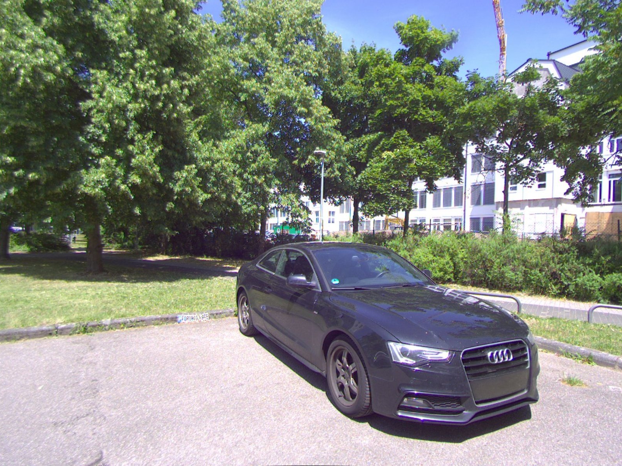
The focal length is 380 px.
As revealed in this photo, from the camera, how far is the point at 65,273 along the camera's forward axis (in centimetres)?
1156

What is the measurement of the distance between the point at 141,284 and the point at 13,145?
456cm

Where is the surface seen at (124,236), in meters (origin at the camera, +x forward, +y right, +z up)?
(32.04, -15.64, -0.26)

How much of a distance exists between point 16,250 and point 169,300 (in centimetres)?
1902

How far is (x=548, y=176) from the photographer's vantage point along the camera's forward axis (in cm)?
3935

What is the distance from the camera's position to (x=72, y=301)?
7219mm

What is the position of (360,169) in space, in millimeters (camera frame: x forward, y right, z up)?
(15175, 1955, 2438)

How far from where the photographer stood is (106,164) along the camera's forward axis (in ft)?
30.8

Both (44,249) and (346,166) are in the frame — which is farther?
(44,249)

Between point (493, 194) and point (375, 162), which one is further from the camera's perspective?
point (493, 194)

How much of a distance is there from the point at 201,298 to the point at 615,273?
993cm

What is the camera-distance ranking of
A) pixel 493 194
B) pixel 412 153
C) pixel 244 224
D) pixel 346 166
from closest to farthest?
pixel 412 153 → pixel 346 166 → pixel 244 224 → pixel 493 194

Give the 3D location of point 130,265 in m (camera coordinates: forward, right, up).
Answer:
(15.01, -7.11, -1.22)

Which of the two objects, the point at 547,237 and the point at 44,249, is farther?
the point at 44,249

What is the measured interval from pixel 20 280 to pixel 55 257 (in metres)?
9.08

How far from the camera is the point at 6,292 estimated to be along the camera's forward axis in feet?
26.4

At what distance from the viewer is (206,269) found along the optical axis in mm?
14039

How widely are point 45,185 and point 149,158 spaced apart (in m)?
2.59

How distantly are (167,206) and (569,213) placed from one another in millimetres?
43137

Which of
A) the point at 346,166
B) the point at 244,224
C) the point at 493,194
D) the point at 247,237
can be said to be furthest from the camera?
the point at 493,194

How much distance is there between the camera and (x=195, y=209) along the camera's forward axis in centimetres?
1242

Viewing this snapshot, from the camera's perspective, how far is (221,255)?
68.5 ft

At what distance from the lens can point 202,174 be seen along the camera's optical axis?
1188 cm
